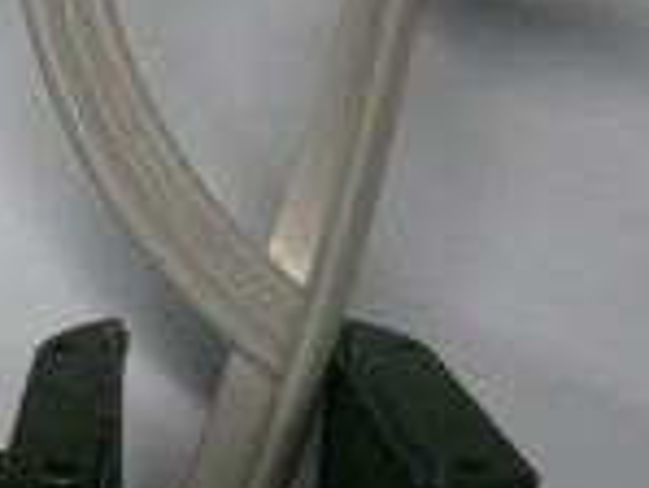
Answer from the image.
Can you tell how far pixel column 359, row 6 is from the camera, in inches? Around 3.7 in
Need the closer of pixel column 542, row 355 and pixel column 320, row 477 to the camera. Pixel column 320, row 477
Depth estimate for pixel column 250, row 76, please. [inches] Around 5.0 in
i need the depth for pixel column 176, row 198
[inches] Around 3.4 in
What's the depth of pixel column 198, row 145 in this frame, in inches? Around 4.9 in
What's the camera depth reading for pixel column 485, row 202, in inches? Around 4.8 in
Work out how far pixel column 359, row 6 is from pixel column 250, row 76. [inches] Around 1.4 in
